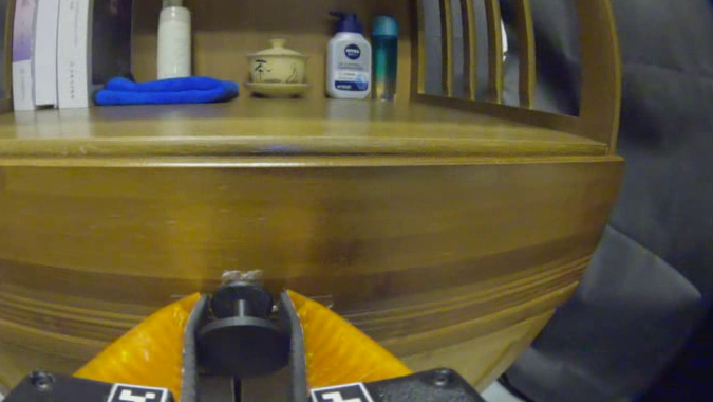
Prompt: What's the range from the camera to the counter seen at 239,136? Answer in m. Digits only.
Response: 0.129

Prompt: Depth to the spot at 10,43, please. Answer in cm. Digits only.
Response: 17.2

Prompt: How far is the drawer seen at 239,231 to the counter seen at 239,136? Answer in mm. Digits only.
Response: 44

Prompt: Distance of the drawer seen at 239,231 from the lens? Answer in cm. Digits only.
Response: 13.0

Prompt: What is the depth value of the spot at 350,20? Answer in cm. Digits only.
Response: 40.2

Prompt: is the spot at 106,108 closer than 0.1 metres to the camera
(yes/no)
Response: no

